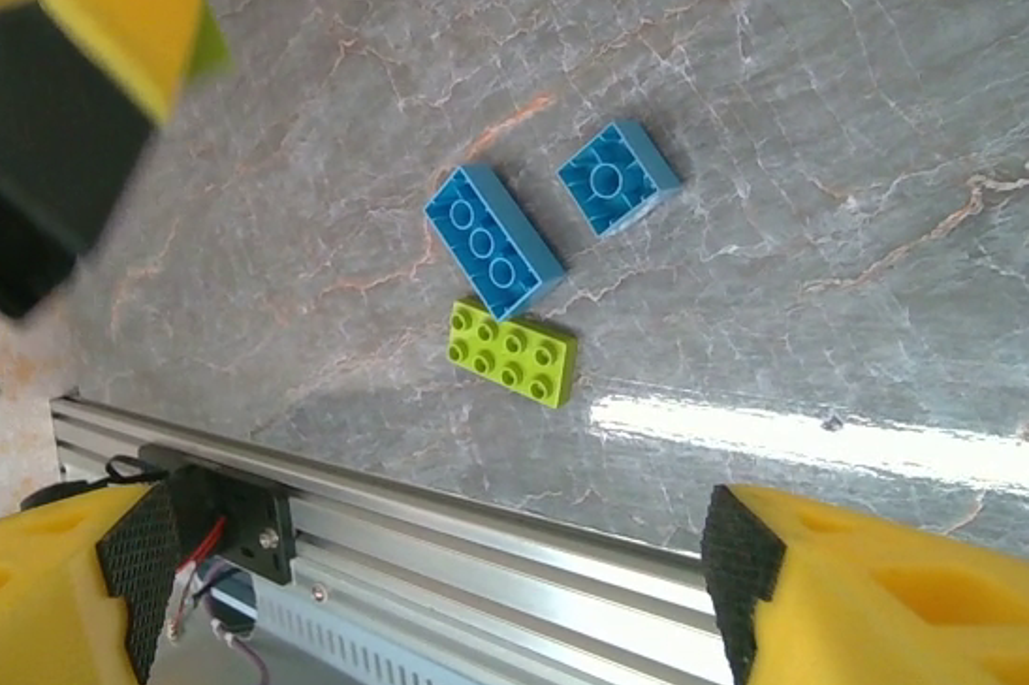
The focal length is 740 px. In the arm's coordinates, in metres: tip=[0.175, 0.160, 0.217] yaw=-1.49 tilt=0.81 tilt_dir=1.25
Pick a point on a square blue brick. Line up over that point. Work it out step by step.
Square blue brick: at (617, 175)
Going straight down, the gripper lands at: (871, 272)
Offset right in the picture ≈ -0.086 m
Offset up in the picture ≈ 0.028 m
Picture right, in the arm's axes = (cos(yaw), sin(yaw)) = (cos(-1.49), sin(-1.49)) = (0.081, -0.997)
Picture up, in the arm's axes = (-sin(yaw), cos(yaw)) = (0.997, 0.081)
Move = offset right · picture right + offset up · picture up = -0.086 · (0.081, -0.997) + 0.028 · (0.997, 0.081) = (0.021, 0.088) m
Goal = tip + move = (0.175, 0.160) + (0.021, 0.088) = (0.196, 0.248) m
Length of the move = √(0.021² + 0.088²) = 0.090 m
Already lined up (within 0.02 m)? 0.090 ≥ 0.02, so no
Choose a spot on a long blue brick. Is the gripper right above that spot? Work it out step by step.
Long blue brick: at (493, 241)
Going straight down, the gripper lands at: (871, 272)
Offset right in the picture ≈ -0.139 m
Offset up in the picture ≈ -0.003 m
Picture right, in the arm's axes = (cos(yaw), sin(yaw)) = (cos(-1.49), sin(-1.49)) = (0.081, -0.997)
Picture up, in the arm's axes = (-sin(yaw), cos(yaw)) = (0.997, 0.081)
Move = offset right · picture right + offset up · picture up = -0.139 · (0.081, -0.997) + (-0.003) · (0.997, 0.081) = (-0.014, 0.138) m
Goal = tip + move = (0.175, 0.160) + (-0.014, 0.138) = (0.161, 0.298) m
Length of the move = √((-0.014)² + 0.138²) = 0.139 m
Lined up (within 0.02 m)? 0.139 ≥ 0.02, so no
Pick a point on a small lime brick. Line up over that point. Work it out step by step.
Small lime brick: at (510, 356)
Going straight down, the gripper lands at: (871, 272)
Offset right in the picture ≈ -0.138 m
Offset up in the picture ≈ -0.057 m
Picture right, in the arm's axes = (cos(yaw), sin(yaw)) = (cos(-1.49), sin(-1.49)) = (0.081, -0.997)
Picture up, in the arm's axes = (-sin(yaw), cos(yaw)) = (0.997, 0.081)
Move = offset right · picture right + offset up · picture up = -0.138 · (0.081, -0.997) + (-0.057) · (0.997, 0.081) = (-0.068, 0.133) m
Goal = tip + move = (0.175, 0.160) + (-0.068, 0.133) = (0.107, 0.293) m
Length of the move = √((-0.068)² + 0.133²) = 0.149 m
Already lined up (within 0.02 m)? 0.149 ≥ 0.02, so no
